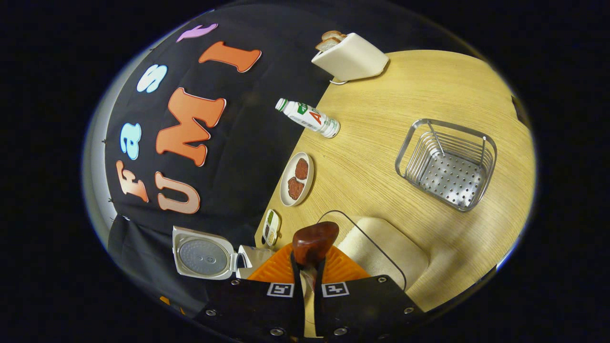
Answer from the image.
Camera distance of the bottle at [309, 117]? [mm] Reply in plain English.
Looks like 368 mm.
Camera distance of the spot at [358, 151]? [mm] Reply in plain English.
Looks like 332 mm.
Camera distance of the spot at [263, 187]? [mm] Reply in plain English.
Looks like 827 mm.
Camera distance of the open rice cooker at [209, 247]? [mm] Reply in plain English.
Looks like 380 mm.
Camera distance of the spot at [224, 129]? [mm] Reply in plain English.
Looks like 591 mm.
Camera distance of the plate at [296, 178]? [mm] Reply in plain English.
Looks like 547 mm.
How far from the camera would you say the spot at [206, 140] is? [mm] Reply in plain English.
The spot at [206, 140] sits about 578 mm away.
